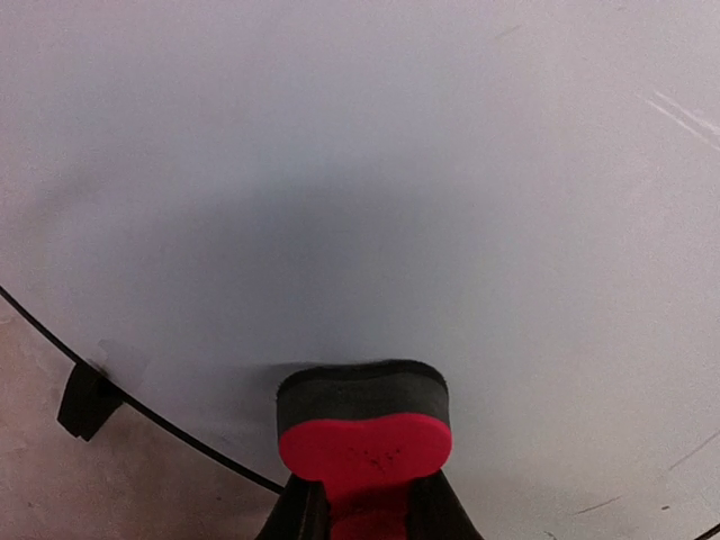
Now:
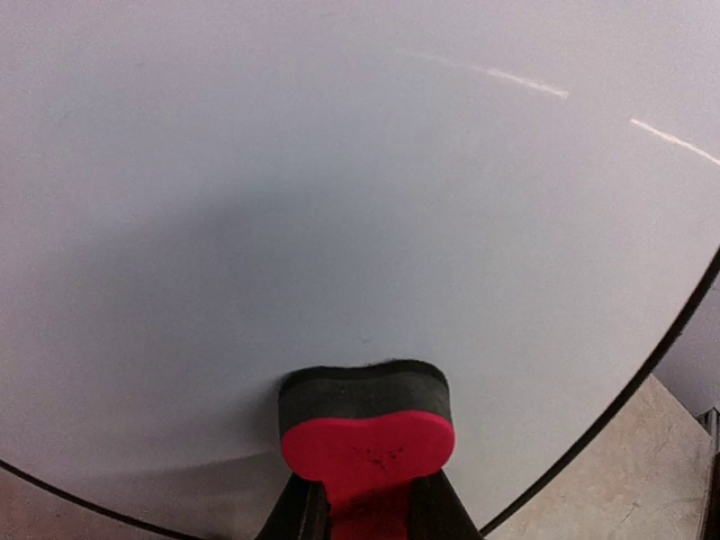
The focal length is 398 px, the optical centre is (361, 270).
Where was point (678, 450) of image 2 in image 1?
out of view
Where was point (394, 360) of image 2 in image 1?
moved
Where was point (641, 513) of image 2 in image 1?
out of view
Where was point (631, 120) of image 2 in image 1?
out of view
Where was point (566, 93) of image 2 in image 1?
out of view
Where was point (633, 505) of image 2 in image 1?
out of view
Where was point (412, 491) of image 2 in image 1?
on the gripper
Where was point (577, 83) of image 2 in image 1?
out of view
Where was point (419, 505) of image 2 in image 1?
on the gripper
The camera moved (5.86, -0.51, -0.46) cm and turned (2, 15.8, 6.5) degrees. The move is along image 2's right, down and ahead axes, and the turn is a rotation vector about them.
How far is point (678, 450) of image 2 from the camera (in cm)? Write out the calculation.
Same point in image 1: out of view, so can't triangulate
Estimated depth: about 31.6 cm
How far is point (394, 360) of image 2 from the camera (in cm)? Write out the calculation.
Same point in image 1: it moved, so can't triangulate
Estimated depth: about 8.6 cm
